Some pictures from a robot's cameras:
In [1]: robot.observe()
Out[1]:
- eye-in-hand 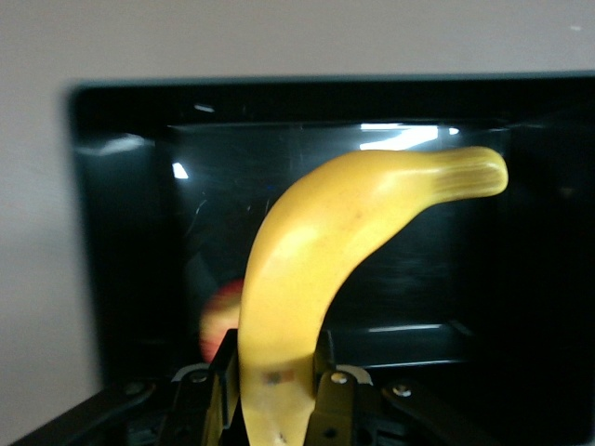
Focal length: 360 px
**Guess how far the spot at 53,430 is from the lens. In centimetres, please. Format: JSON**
{"value_cm": 9.2}

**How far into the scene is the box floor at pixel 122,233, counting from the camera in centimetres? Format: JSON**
{"value_cm": 23.9}

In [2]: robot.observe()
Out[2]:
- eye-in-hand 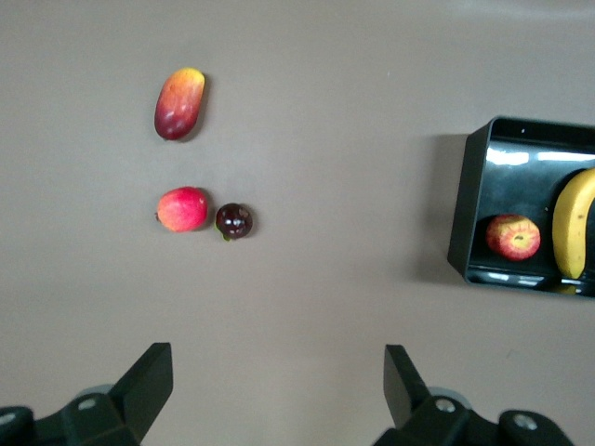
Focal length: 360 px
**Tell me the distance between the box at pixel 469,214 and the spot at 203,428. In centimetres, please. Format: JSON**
{"value_cm": 61.3}

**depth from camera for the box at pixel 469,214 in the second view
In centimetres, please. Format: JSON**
{"value_cm": 53.5}

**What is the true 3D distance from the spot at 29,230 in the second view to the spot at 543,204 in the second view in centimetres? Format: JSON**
{"value_cm": 90.9}

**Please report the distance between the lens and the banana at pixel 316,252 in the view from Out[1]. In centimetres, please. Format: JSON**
{"value_cm": 12.2}

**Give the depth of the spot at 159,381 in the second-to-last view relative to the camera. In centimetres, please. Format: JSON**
{"value_cm": 11.8}

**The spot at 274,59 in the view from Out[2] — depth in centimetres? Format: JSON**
{"value_cm": 59.8}

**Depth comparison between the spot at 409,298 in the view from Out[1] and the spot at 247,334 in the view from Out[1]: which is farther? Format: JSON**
{"value": "spot at 409,298 in the view from Out[1]"}

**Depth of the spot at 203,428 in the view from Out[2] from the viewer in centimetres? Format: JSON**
{"value_cm": 68.0}

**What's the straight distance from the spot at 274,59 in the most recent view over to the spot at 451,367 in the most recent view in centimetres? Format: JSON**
{"value_cm": 61.7}

